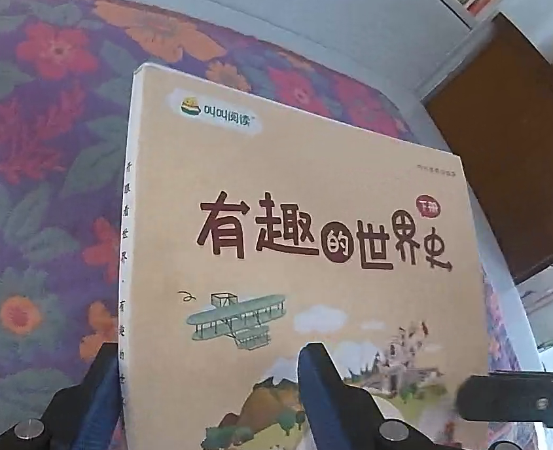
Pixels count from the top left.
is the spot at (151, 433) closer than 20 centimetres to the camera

yep

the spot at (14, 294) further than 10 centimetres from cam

yep

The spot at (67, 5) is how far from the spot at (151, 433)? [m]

0.317 metres

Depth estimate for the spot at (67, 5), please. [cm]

25.9 centimetres

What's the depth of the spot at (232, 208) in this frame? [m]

0.140 metres

